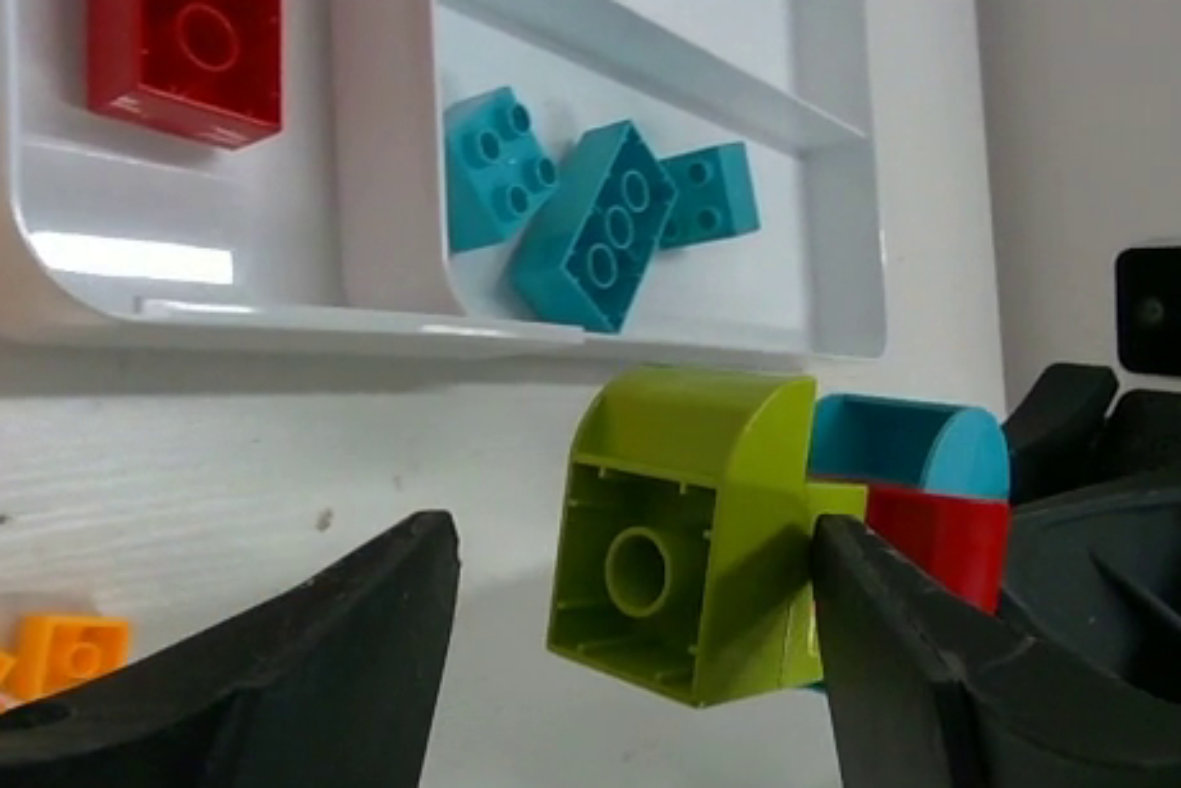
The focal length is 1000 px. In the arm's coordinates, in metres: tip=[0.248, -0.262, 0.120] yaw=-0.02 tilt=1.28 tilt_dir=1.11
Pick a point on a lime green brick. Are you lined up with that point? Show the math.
Lime green brick: pixel (696, 541)
Spot straight below the gripper: (645, 535)
Offset right in the picture ≈ 0.002 m
Offset up in the picture ≈ -0.002 m
Picture right, in the arm's axes = (cos(yaw), sin(yaw)) = (cos(-0.02), sin(-0.02)) = (1.000, -0.020)
Picture up, in the arm's axes = (-sin(yaw), cos(yaw)) = (0.020, 1.000)
Move = offset right · picture right + offset up · picture up = 0.002 · (1.000, -0.020) + (-0.002) · (0.020, 1.000) = (0.002, -0.002) m
Target = tip + move = (0.248, -0.262) + (0.002, -0.002) = (0.250, -0.264) m
Distance to move = √(0.002² + (-0.002)²) = 0.003 m
Lined up (within 0.02 m)? 0.003 < 0.02, so yes
